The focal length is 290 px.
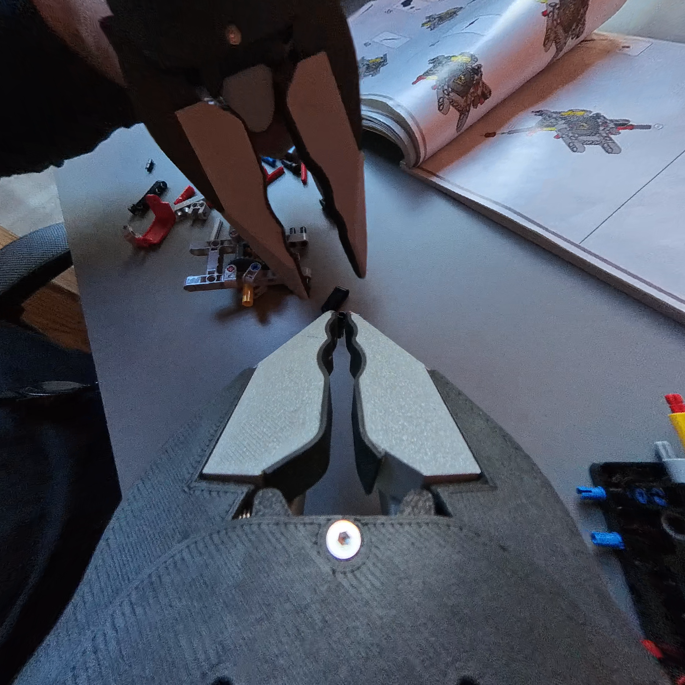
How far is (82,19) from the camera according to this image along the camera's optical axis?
0.15m

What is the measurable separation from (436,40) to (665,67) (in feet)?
0.53

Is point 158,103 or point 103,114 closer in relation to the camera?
point 158,103

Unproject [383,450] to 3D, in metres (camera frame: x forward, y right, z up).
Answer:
(0.070, 0.010, -0.026)

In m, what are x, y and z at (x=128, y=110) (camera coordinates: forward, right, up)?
(0.208, -0.155, 0.168)

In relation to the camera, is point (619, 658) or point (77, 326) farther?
point (77, 326)

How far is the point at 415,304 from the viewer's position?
17.9 centimetres

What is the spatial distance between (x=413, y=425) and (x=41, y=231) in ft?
1.61

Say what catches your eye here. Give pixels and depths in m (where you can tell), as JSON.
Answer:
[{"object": "open instruction booklet", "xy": [537, 155], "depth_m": 0.194}, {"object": "orange pin", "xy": [248, 296], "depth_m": 0.191}, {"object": "small black pin", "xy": [340, 323]}]

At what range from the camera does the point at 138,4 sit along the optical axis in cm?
10.5

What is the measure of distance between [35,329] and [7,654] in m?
0.37

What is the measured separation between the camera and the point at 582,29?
203 mm

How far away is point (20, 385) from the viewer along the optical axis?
0.21 metres

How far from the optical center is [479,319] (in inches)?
6.49

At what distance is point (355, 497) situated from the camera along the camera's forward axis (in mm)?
144

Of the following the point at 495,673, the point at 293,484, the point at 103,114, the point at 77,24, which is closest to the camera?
the point at 495,673

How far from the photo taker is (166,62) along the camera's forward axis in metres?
0.11

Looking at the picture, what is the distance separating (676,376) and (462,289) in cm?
10.3
